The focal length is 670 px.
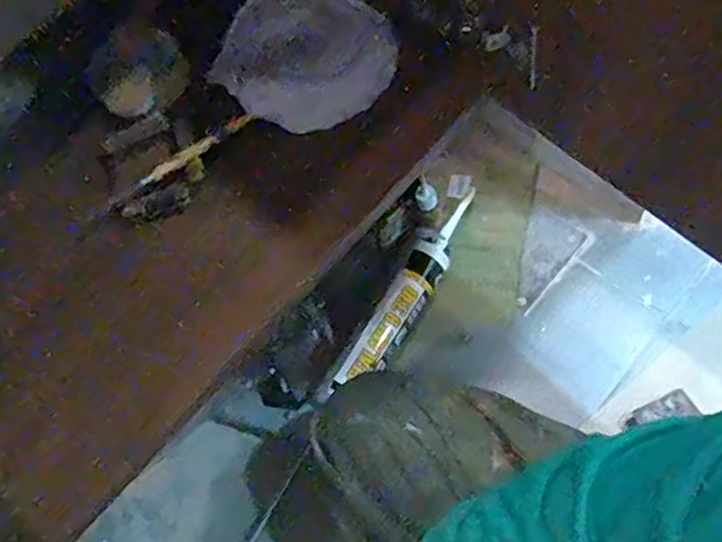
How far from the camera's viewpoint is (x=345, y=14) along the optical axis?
559mm

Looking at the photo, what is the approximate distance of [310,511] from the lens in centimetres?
67.4

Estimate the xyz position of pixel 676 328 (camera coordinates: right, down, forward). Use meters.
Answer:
(0.345, 0.062, 0.702)

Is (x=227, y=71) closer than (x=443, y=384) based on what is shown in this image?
Yes

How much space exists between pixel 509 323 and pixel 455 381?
9.5 cm

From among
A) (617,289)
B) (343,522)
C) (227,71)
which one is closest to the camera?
(227,71)

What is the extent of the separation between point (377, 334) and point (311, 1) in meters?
0.328

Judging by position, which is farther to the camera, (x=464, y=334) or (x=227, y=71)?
(x=464, y=334)

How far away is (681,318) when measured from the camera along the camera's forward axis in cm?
70.4

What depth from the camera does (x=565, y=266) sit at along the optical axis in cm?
74.9

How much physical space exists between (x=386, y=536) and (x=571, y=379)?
0.842 ft

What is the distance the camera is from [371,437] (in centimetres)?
68.1

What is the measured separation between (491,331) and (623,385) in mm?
152

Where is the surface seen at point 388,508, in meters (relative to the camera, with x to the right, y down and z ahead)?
(0.028, 0.238, 0.656)

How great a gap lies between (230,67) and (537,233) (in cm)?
39.5

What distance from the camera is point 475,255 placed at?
0.771m

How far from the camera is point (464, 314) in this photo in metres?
0.733

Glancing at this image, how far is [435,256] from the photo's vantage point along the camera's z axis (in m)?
0.732

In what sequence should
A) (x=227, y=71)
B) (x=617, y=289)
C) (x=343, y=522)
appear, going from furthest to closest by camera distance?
(x=617, y=289) → (x=343, y=522) → (x=227, y=71)

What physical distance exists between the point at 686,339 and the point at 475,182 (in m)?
0.299

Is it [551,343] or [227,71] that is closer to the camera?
[227,71]

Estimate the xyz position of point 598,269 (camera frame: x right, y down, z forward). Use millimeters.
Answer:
(271, -2, 740)

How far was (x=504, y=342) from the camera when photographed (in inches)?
28.56
